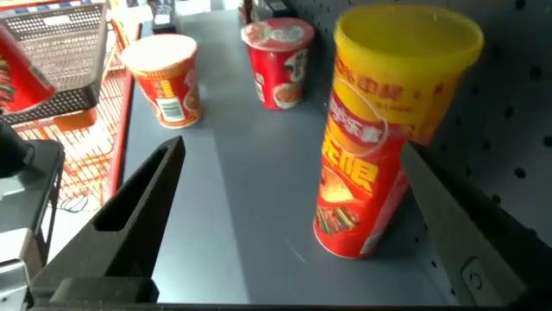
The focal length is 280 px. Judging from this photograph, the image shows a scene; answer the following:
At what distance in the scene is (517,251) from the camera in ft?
0.228

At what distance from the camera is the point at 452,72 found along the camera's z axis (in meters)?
0.138

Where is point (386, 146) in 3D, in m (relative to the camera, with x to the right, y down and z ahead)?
(0.068, -0.005, 0.171)

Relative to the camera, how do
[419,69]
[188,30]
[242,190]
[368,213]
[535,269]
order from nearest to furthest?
[535,269], [419,69], [368,213], [242,190], [188,30]

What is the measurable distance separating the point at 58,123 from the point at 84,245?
0.767 m

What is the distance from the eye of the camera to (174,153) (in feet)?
0.361

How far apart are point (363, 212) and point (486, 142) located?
9.6 cm

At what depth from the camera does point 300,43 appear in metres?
0.365

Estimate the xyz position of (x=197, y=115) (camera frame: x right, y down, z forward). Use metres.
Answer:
(-0.119, -0.059, 0.432)

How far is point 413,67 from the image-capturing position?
0.135m

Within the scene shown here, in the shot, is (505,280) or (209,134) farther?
(209,134)

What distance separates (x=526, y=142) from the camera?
0.166 metres

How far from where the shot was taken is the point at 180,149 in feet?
0.384

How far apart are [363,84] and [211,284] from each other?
0.750 ft

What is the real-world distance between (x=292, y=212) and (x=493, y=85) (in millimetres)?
218

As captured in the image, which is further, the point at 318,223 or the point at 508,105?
the point at 318,223

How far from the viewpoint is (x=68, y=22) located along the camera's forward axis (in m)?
0.949

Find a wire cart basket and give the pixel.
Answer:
(52, 42)
